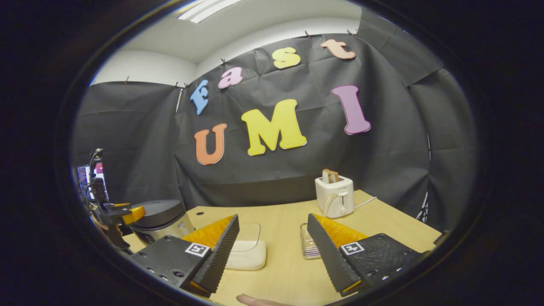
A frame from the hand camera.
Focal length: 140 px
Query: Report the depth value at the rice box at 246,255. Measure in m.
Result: 0.309 meters
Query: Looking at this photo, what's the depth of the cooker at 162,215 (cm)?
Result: 29.4 centimeters
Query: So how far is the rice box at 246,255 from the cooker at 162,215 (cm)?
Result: 28.0 centimeters
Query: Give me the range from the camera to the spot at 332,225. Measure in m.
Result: 0.107 meters
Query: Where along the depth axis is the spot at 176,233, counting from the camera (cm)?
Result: 31.1 centimeters
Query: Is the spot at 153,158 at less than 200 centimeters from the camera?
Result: yes
